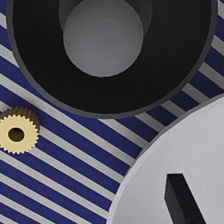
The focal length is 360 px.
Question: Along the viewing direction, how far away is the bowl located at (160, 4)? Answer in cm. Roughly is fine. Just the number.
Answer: 20

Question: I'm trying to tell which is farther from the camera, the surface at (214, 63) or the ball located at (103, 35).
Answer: surface at (214, 63)

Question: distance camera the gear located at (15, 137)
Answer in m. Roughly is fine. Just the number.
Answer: 0.22

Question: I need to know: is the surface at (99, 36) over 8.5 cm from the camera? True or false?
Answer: true

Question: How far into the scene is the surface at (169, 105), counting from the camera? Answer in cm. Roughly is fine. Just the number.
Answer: 23

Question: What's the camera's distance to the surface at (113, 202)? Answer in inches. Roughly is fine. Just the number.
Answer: 7

